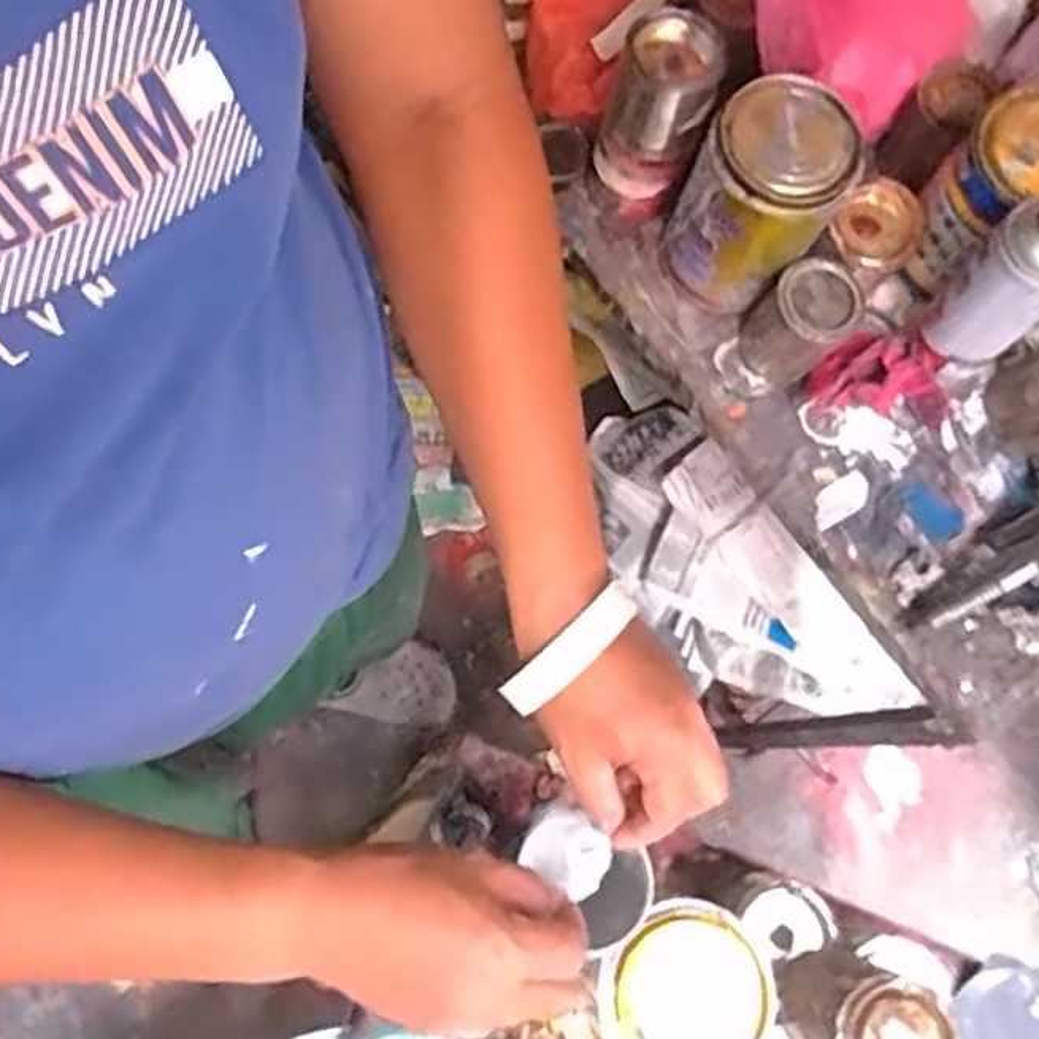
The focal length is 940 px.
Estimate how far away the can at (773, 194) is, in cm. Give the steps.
Edges: (831, 92), (684, 297)
Physical span ≈ 19.0 cm
Apparent span = √((831 - 684)² + (297 - 92)²) = 252 px
Depth = focal length · physical span / apparent span = 940 · 19.0 / 252 = 70.9 cm
